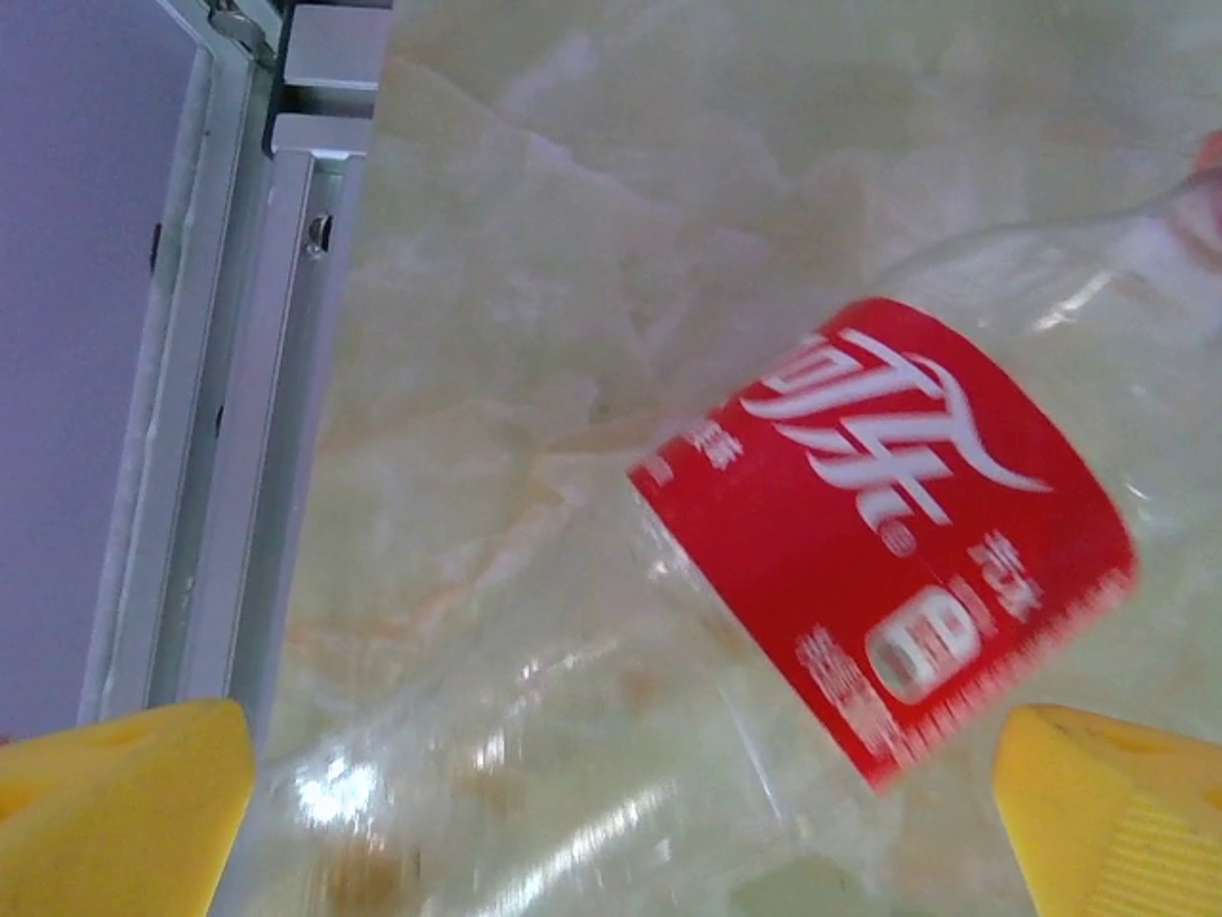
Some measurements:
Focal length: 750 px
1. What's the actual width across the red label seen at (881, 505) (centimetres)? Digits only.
4.6
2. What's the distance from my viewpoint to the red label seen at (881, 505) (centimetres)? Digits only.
9.5
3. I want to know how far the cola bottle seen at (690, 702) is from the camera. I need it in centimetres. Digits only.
15.1
